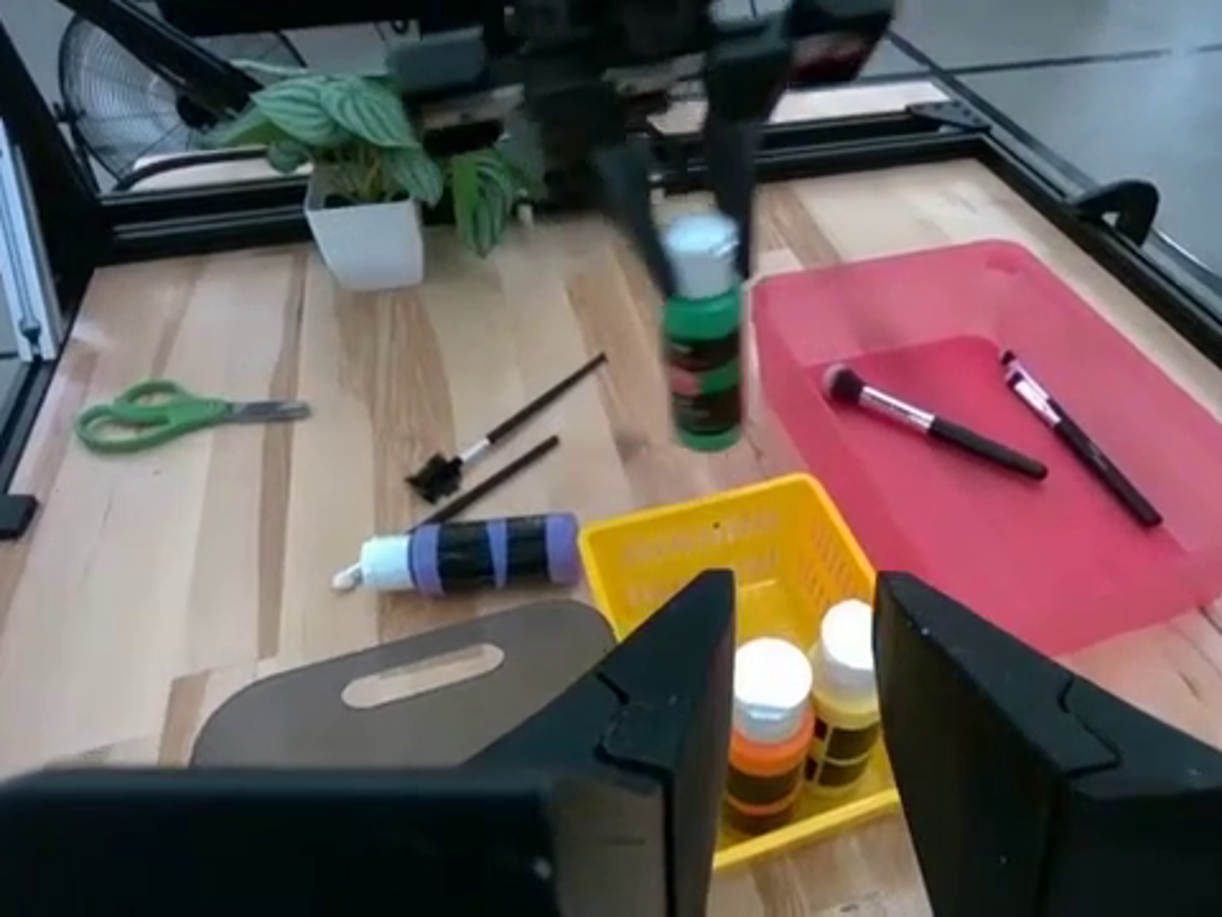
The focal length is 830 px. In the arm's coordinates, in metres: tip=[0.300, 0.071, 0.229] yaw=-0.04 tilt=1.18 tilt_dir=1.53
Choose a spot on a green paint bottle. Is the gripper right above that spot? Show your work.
Green paint bottle: at (706, 332)
Going straight down, the gripper lands: below the image
Error right in the image: about -0.019 m
Error up in the image: about 0.196 m
Image right, in the arm's axes = (cos(yaw), sin(yaw)) = (cos(-0.04), sin(-0.04)) = (0.999, -0.040)
Image up, in the arm's axes = (-sin(yaw), cos(yaw)) = (0.040, 0.999)
Move = error right * image right + error up * image up = -0.019 * (0.999, -0.040) + 0.196 * (0.040, 0.999) = (-0.011, 0.197) m
New position = tip + move = (0.300, 0.071) + (-0.011, 0.197) = (0.289, 0.268) m
Length of the move = sqrt((-0.011)^2 + 0.197^2) = 0.197 m
Lined up (within 0.02 m)? 0.197 >= 0.02, so no
